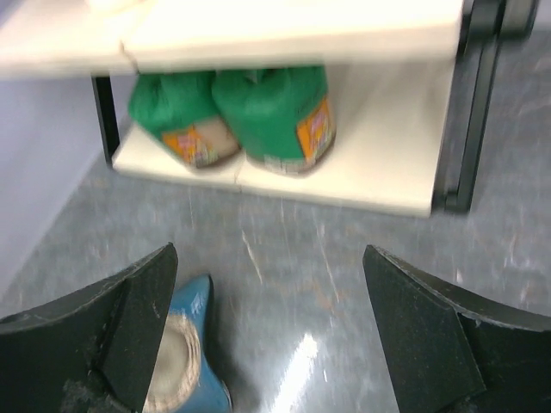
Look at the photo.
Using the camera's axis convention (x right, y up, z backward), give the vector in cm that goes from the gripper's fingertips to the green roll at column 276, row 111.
(0.5, 10.7, -15.6)

